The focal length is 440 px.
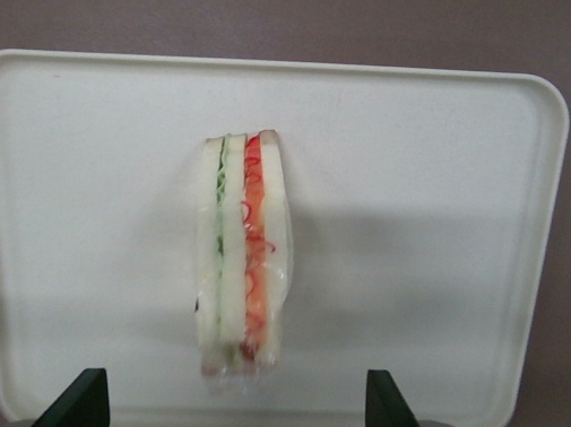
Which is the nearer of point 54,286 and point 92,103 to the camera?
point 92,103

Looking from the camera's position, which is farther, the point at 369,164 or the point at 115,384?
the point at 115,384

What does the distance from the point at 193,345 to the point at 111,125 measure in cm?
16.0

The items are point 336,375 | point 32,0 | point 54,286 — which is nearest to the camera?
point 32,0

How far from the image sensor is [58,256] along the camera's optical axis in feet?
0.958

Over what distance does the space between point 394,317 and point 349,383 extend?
0.060 m

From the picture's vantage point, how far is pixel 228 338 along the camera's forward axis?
204 millimetres

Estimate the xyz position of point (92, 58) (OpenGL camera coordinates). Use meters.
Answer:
(-0.118, 0.094, -0.268)

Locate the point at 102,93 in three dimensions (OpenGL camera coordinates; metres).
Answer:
(-0.115, 0.075, -0.274)

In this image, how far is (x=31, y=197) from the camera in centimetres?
28.4

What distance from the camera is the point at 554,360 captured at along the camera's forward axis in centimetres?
32.3

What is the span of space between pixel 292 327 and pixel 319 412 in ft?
0.242

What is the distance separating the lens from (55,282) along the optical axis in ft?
0.969

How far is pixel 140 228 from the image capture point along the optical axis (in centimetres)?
29.1

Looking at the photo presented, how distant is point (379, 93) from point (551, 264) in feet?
0.562

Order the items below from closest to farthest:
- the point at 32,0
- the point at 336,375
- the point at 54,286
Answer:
the point at 32,0 < the point at 54,286 < the point at 336,375

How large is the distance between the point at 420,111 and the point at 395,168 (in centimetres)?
3.9

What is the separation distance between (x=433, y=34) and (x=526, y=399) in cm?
27.2

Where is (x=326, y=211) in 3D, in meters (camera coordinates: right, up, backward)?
(0.027, 0.001, -0.295)

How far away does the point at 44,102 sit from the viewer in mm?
273

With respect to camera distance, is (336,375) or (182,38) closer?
(182,38)

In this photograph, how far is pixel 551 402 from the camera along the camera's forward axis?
0.330 m

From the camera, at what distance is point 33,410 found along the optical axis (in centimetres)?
31.0
